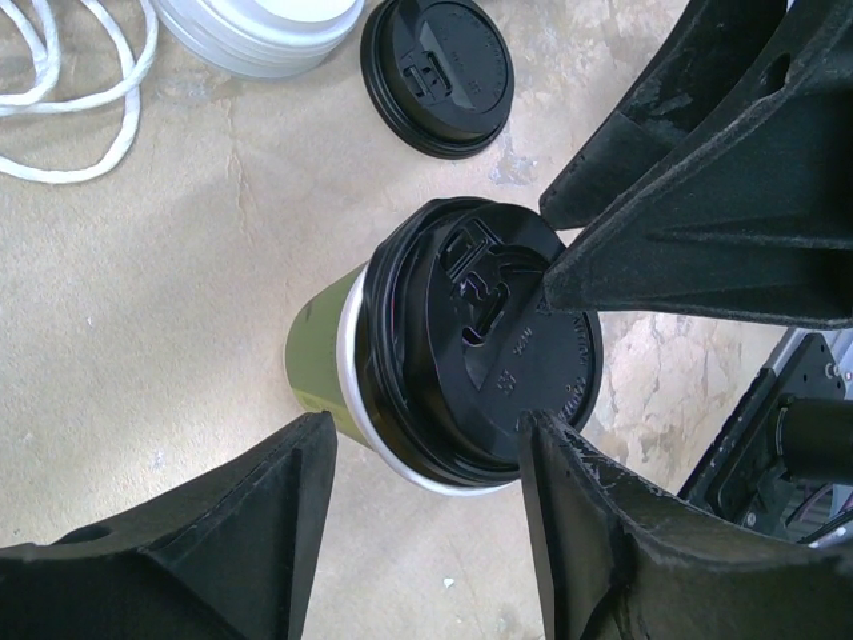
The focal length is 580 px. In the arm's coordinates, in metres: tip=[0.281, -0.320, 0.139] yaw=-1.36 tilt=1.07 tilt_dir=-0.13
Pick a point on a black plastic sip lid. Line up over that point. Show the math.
Black plastic sip lid: pixel (436, 66)
Where the gripper would land: (416, 421)
Offset right in the picture ≈ 0.060 m
Offset up in the picture ≈ 0.176 m
Picture right, in the arm's axes = (cos(yaw), sin(yaw)) = (cos(-1.36), sin(-1.36)) = (0.209, -0.978)
Picture up, in the arm's axes = (-sin(yaw), cos(yaw)) = (0.978, 0.209)
Move = offset right × picture right + offset up × picture up = 0.060 × (0.209, -0.978) + 0.176 × (0.978, 0.209) = (0.185, -0.022) m
New position = tip + move = (0.281, -0.320) + (0.185, -0.022) = (0.466, -0.342) m
Distance to move = √(0.185² + (-0.022)²) = 0.186 m
Lined up before moving (within 0.02 m)? 0.186 ≥ 0.02, so no
